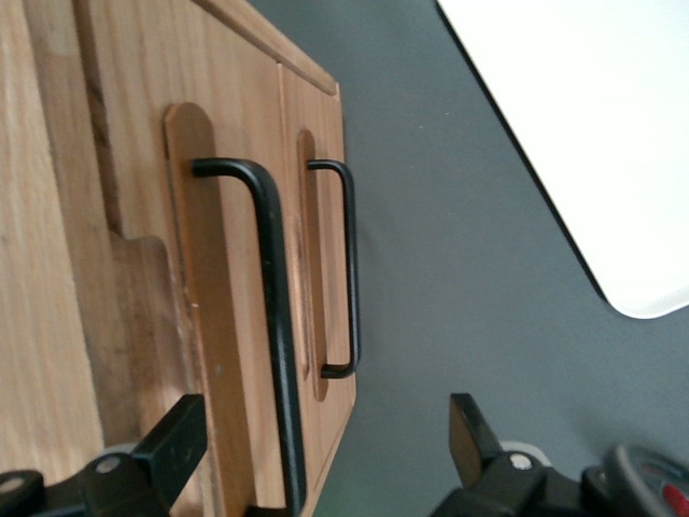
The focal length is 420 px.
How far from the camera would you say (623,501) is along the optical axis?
82 millimetres

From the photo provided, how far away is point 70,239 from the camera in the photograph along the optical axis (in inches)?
4.47

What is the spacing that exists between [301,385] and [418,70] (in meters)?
0.299

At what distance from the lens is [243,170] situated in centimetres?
15.5

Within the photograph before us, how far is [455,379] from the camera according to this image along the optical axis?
44.5 centimetres

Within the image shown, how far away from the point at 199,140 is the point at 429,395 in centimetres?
38.1

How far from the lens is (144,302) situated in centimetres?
14.2

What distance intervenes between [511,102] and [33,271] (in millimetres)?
377

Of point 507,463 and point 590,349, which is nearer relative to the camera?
point 507,463

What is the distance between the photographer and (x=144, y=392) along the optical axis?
14.1 centimetres

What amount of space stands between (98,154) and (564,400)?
0.457m

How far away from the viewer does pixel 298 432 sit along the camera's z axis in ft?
0.596

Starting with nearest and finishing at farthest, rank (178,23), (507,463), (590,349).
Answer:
(507,463), (178,23), (590,349)

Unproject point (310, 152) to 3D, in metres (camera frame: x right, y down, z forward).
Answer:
(-0.029, -0.079, 0.307)

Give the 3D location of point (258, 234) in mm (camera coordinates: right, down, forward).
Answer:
(-35, -9, 159)

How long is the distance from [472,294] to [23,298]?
1.227 ft

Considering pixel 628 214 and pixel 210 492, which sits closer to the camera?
pixel 210 492

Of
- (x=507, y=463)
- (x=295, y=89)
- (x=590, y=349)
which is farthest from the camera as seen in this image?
(x=590, y=349)

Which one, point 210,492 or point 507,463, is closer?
point 507,463

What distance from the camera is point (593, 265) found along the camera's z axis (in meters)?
0.387

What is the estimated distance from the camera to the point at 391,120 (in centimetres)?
40.3

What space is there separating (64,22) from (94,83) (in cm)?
1.6

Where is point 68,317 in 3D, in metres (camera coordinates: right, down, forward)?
(-0.080, 0.017, 0.118)
